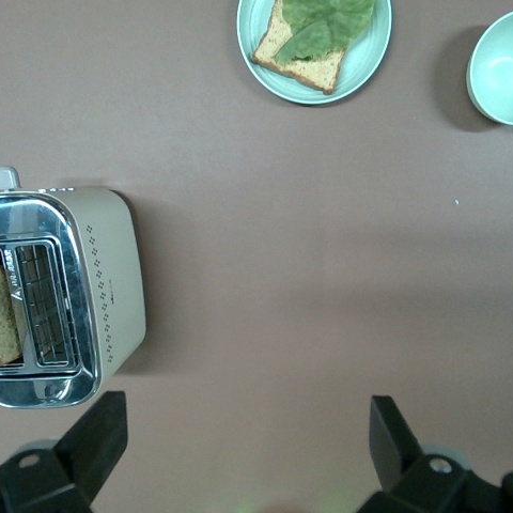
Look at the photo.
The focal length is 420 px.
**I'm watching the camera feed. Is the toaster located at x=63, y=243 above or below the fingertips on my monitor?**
above

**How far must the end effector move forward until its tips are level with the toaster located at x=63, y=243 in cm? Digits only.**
28.5

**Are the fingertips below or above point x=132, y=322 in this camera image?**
below

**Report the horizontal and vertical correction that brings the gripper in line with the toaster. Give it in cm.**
left by 21.8, up by 5.7

